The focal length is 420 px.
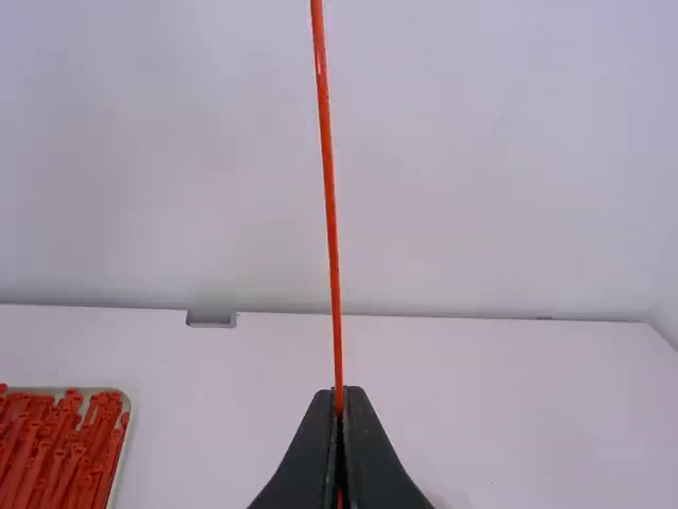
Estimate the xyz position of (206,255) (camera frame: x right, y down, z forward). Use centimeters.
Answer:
(-17.8, -0.6, 54.9)

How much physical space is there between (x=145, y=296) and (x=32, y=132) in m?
0.239

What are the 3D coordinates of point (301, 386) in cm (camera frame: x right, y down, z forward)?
(-4.8, 15.6, 51.0)

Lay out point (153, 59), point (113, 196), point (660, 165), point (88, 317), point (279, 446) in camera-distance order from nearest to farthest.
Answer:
point (153, 59) < point (279, 446) < point (113, 196) < point (88, 317) < point (660, 165)

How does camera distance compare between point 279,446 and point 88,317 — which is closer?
point 279,446

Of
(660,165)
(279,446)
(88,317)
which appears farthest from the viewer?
(660,165)

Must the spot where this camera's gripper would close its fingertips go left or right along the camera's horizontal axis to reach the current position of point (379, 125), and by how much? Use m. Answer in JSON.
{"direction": "right", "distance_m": 0.045}

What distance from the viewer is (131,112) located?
0.431 meters

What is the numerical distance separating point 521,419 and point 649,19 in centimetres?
50.3

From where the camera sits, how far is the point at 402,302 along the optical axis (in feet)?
2.188

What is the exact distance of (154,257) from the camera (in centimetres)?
53.7

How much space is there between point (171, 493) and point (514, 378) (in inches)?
18.30

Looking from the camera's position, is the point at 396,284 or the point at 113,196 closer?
the point at 113,196

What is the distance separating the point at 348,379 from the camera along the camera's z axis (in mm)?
534

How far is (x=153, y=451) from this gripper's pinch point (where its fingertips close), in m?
0.397

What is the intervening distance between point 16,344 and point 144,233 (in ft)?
0.612

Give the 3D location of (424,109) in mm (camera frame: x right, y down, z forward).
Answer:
(98, -176, 487)

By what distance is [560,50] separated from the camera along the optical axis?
0.475 metres

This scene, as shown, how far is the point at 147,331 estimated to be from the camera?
52.7 cm

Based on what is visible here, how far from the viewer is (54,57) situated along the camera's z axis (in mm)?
391

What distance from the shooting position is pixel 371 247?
59.1cm

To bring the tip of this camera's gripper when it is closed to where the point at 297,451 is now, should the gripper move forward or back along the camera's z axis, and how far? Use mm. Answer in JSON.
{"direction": "back", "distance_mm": 29}

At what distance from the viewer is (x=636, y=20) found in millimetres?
471

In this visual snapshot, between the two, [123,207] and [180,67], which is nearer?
[180,67]

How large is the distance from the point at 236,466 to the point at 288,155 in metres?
0.341

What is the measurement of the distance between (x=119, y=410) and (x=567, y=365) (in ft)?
2.052

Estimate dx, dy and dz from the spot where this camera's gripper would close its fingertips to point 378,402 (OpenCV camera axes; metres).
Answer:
(0.047, 0.143, 0.420)
